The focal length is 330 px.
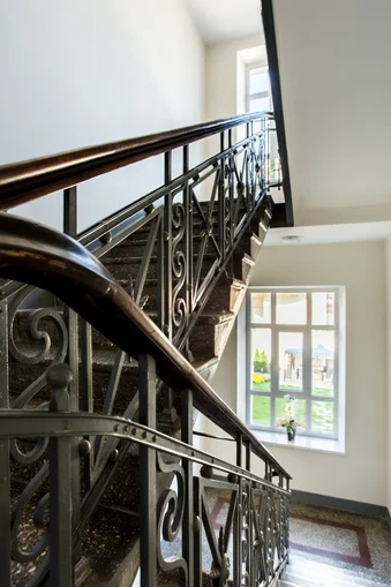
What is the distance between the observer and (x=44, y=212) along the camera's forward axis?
6.79 ft

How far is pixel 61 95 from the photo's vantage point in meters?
2.20

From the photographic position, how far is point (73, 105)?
2.30 metres

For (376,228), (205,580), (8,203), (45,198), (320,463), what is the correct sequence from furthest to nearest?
(320,463), (376,228), (45,198), (205,580), (8,203)

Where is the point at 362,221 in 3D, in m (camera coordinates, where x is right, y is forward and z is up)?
(1.50, 2.93, 0.64)

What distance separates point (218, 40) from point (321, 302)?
12.7 ft

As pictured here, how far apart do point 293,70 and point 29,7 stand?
1604 mm

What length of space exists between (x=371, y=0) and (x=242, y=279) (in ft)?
5.23

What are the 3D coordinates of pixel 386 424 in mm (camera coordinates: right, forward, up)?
(2267, 3800, -1558)

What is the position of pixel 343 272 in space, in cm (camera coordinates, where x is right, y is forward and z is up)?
(188, 414, 26)

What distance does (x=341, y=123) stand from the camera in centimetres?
229

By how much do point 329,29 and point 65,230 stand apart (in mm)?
2000

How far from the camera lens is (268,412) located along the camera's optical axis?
4.67m

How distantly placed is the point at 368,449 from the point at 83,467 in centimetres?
409

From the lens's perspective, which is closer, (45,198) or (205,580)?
(205,580)

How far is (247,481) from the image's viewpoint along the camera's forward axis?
119 cm

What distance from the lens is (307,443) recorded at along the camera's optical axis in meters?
4.24

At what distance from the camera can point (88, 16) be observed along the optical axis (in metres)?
2.43

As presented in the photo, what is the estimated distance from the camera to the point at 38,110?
2.02 m

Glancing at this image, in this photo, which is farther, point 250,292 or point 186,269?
point 250,292

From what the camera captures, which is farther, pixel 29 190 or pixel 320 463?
pixel 320 463

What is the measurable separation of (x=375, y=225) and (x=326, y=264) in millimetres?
1136

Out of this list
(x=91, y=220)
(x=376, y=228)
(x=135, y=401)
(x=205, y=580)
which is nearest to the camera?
(x=135, y=401)
